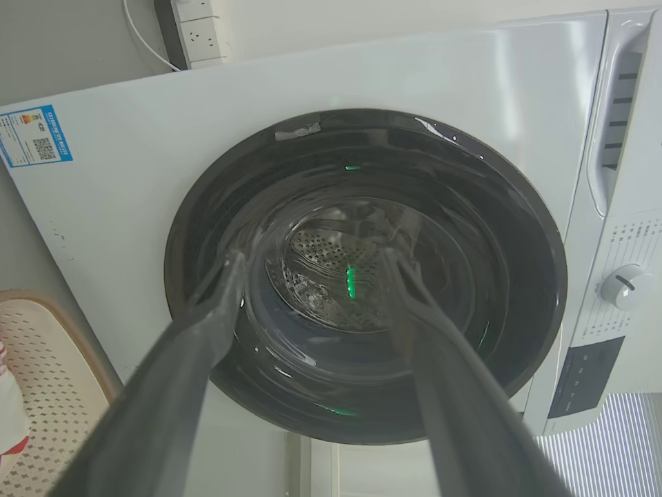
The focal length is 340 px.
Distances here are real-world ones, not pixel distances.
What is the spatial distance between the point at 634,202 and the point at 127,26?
980mm

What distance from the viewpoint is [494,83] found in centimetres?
33.2

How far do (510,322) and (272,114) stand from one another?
0.374m

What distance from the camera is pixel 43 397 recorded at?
1.415 ft

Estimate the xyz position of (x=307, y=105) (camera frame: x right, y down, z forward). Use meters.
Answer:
(-0.025, -0.153, 0.357)

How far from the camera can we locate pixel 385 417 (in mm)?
510

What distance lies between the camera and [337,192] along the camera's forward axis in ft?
1.229

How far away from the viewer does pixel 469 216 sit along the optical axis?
1.208 ft

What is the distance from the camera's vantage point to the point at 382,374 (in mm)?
536

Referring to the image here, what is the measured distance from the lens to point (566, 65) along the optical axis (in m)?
0.324

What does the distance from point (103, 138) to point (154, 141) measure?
0.236 feet

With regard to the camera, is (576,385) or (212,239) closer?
(212,239)

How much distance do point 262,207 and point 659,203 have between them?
47.3 centimetres

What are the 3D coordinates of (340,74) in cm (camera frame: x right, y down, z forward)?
(1.0, -17.9, 34.1)

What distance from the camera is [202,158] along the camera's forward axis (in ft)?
1.300

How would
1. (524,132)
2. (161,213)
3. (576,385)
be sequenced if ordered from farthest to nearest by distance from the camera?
(576,385) → (161,213) → (524,132)

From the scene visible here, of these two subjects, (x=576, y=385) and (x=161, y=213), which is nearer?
(x=161, y=213)

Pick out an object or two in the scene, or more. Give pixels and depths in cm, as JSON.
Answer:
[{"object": "basket", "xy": [51, 386], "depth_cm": 42.4}]
